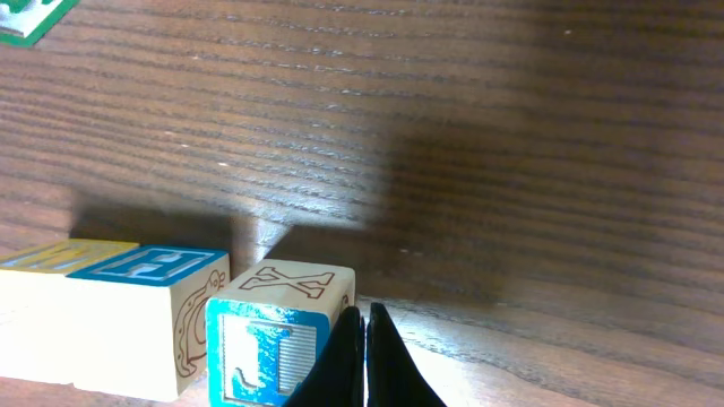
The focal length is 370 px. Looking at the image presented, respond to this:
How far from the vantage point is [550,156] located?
0.094m

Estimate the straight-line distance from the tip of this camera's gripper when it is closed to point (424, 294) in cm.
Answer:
2.3

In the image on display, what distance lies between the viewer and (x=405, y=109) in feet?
0.324

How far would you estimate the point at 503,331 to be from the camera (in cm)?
10.3

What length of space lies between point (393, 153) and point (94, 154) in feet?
0.315

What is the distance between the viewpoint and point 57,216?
4.86 inches

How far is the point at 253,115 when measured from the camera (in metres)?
0.106

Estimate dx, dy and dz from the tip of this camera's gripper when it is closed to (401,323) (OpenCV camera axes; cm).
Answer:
(1.3, 0.1, 1.3)

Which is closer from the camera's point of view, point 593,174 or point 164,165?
point 593,174

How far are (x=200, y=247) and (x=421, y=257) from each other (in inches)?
2.70

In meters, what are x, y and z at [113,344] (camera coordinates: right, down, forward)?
(-0.061, 0.035, 0.090)

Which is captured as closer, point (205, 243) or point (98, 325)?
point (98, 325)

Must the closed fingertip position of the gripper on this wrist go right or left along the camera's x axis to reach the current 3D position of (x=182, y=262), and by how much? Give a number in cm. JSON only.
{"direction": "left", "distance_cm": 4.9}

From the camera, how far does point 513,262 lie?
0.100m

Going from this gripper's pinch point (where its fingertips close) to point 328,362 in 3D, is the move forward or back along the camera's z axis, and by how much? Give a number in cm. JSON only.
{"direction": "back", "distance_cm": 2.7}

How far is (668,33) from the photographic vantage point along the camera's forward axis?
0.086 meters

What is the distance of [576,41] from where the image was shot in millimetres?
89

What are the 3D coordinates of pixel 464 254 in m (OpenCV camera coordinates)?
(0.029, 0.015, 0.102)

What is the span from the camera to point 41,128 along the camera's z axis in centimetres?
11.9

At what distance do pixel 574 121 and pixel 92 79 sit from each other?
0.140m

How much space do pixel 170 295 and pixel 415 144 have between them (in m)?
0.072

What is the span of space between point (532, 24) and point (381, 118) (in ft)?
0.143

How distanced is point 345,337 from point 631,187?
8.0cm

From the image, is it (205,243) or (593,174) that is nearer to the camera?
(593,174)

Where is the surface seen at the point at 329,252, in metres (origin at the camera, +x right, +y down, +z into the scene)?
(-0.008, 0.015, 0.108)
